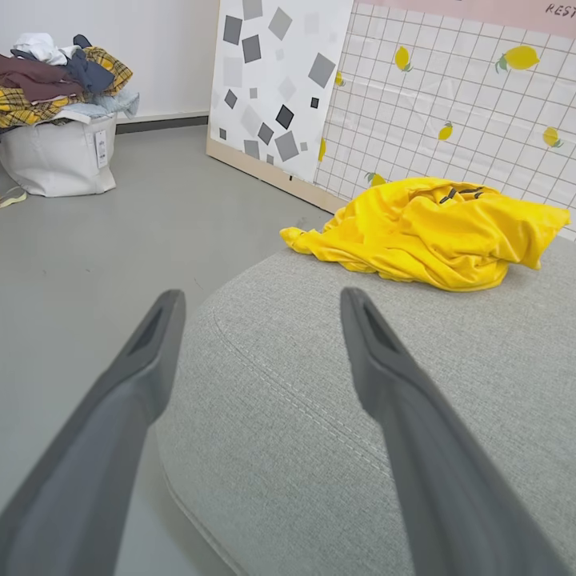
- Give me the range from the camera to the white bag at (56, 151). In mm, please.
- 1085 mm
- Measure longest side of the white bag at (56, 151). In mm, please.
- 332 mm
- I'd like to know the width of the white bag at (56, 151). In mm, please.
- 212 mm
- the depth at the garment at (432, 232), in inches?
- 14.1 in
